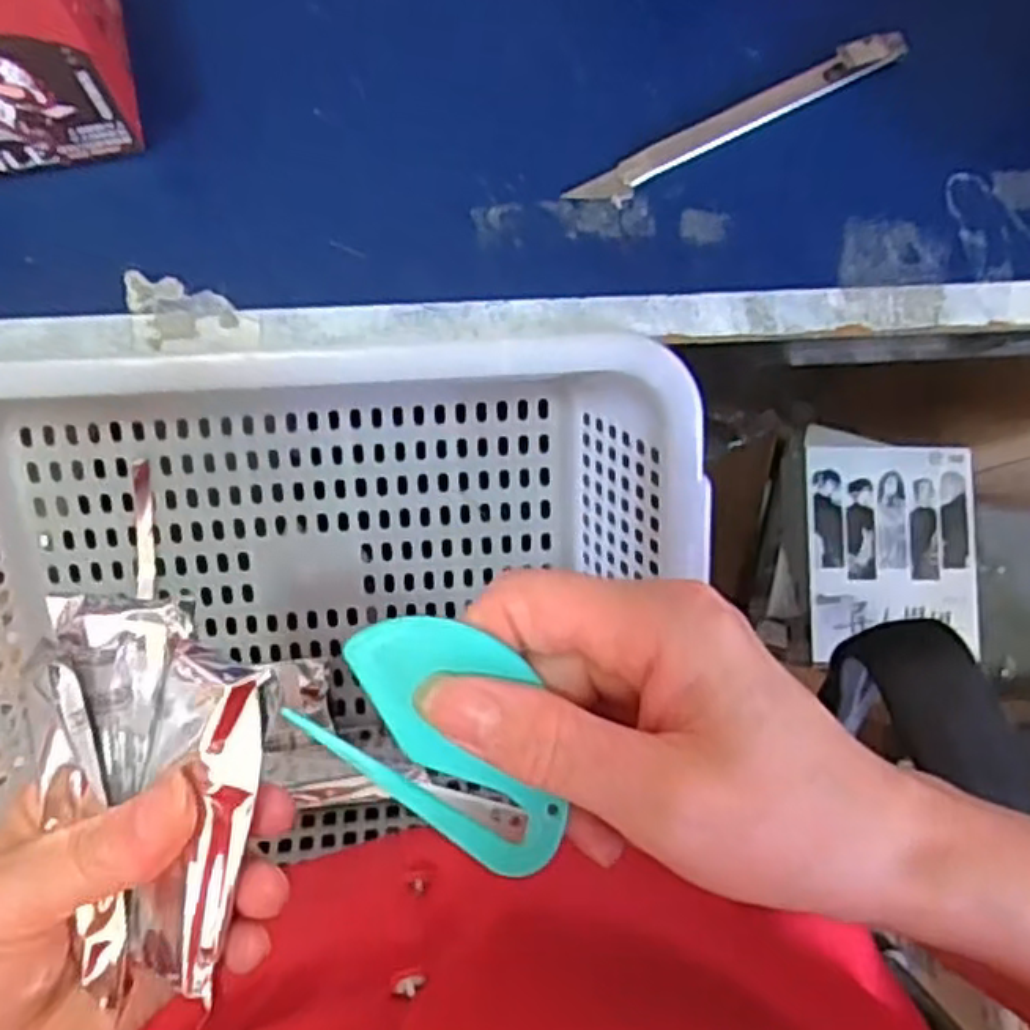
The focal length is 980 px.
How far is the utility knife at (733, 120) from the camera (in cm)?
39.2
